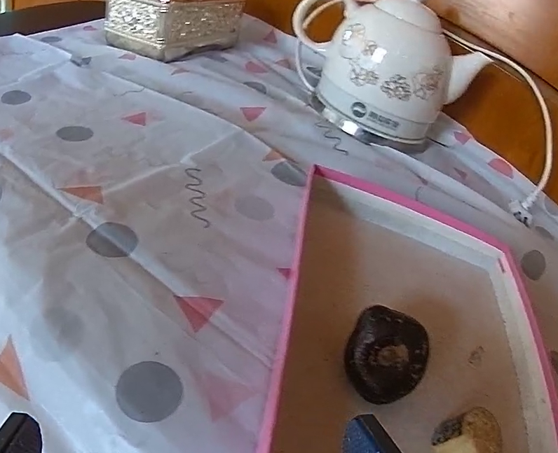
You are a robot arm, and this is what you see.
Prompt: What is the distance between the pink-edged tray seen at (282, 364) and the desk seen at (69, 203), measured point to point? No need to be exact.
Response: 177 millimeters.

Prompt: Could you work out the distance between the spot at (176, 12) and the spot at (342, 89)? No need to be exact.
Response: 221 millimeters.

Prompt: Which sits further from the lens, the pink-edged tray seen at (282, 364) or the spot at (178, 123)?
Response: The spot at (178, 123).

